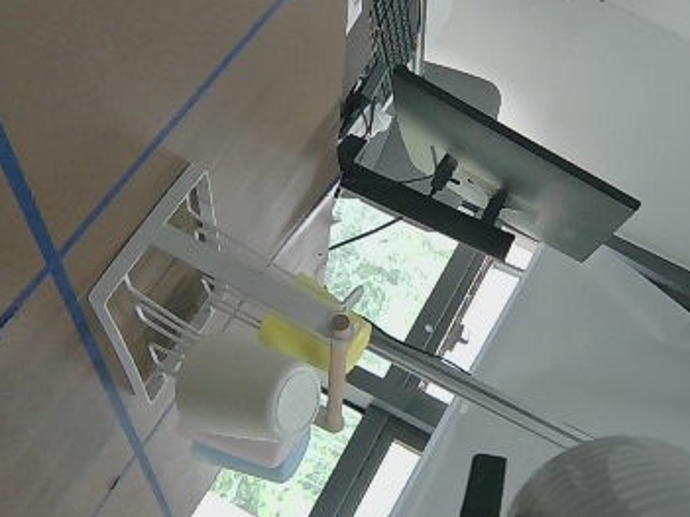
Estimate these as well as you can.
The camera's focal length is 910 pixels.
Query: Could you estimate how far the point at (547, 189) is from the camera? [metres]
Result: 1.086
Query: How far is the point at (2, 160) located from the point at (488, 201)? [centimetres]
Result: 89.6
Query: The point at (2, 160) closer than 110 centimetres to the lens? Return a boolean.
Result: true
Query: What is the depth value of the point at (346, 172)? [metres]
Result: 1.279
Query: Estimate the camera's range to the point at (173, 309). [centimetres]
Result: 83.6
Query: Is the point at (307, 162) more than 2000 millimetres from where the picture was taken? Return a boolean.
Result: false
